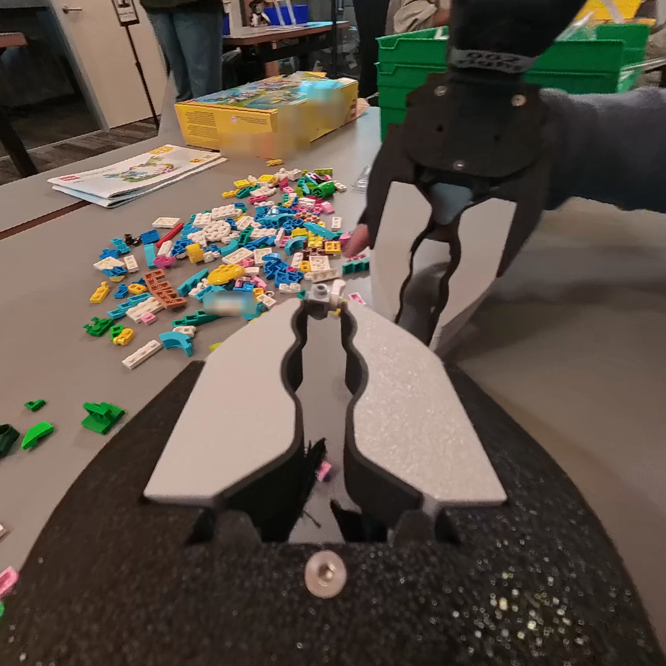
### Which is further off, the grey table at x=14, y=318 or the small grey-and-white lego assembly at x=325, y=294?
grey table

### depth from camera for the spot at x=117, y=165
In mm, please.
502

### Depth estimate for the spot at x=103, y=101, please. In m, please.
3.354

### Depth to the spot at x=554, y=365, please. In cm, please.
22.1

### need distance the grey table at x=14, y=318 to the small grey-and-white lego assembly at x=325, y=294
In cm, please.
27.4

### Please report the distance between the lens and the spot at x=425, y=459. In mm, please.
71

